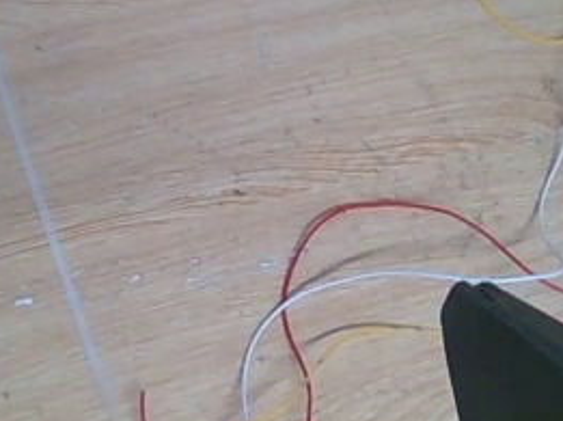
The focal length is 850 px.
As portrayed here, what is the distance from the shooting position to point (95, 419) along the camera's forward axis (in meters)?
0.368

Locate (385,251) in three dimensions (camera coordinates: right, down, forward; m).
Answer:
(0.050, 0.020, 0.428)

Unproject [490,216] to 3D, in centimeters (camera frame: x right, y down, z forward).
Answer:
(10.6, 0.3, 44.8)

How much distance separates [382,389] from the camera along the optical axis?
40.4 cm

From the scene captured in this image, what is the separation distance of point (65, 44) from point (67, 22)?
1.3 centimetres

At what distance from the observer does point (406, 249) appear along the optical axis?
0.431m

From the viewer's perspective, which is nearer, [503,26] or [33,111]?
[33,111]

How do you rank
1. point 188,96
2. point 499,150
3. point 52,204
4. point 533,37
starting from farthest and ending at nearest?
point 533,37 → point 499,150 → point 188,96 → point 52,204

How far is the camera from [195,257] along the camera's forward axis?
15.91 inches

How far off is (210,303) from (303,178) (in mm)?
81

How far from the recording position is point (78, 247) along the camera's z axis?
39.3 cm

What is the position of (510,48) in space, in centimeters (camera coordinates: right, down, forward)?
(12.6, -9.0, 48.6)

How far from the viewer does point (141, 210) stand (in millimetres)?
406

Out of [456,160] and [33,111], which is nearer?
[33,111]

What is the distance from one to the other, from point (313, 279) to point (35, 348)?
136mm

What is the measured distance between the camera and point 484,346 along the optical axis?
0.429 feet

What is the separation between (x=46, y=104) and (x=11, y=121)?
0.064 ft

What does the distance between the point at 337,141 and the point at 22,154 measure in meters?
0.160

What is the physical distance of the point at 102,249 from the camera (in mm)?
395

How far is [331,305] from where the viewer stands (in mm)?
412

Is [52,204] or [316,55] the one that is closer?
[52,204]

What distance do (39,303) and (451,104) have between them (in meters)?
0.241

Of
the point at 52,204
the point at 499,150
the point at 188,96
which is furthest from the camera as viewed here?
the point at 499,150
